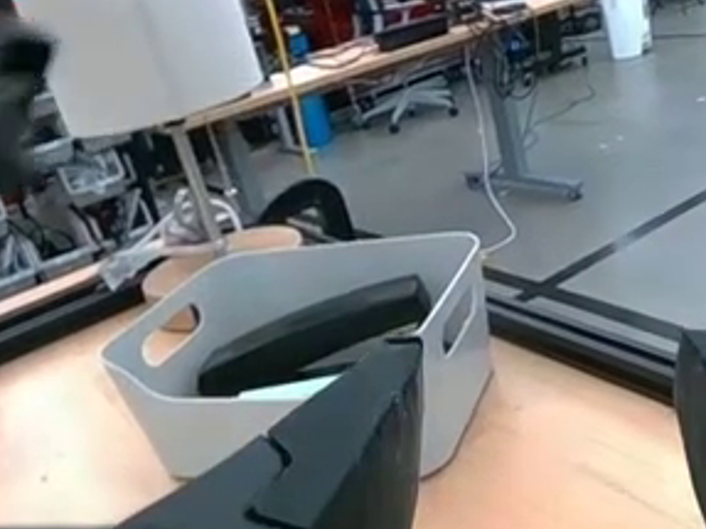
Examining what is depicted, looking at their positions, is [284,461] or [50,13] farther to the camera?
[50,13]

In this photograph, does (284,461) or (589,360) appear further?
(589,360)

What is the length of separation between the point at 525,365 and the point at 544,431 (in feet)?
0.230

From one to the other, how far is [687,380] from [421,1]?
3.270 metres

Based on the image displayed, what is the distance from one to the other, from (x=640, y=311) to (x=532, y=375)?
1.876m

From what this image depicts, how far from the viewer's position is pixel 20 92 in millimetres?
373

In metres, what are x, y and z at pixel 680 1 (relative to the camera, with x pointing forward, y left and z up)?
(6.334, -2.776, 2.236)

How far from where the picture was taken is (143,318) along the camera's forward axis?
0.495 m

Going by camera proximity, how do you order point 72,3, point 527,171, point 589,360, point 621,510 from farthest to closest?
point 527,171 > point 72,3 > point 589,360 > point 621,510

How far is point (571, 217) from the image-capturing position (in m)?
2.984

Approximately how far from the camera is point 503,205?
3303 mm

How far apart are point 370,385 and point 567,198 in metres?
3.243

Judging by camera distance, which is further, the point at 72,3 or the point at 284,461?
the point at 72,3

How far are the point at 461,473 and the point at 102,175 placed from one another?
6.800 ft

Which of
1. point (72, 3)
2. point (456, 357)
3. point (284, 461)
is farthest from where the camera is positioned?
point (72, 3)

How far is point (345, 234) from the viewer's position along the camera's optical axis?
2.768ft

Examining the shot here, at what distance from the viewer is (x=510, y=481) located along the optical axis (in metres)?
0.388

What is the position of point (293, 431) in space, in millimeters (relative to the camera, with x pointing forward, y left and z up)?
(77, 5, -16)

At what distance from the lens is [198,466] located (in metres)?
0.457

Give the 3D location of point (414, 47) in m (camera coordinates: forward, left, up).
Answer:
(2.705, -0.218, 0.744)

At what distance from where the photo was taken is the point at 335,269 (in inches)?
20.17

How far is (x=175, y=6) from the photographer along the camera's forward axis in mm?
578

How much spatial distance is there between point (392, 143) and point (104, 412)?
4.299 metres
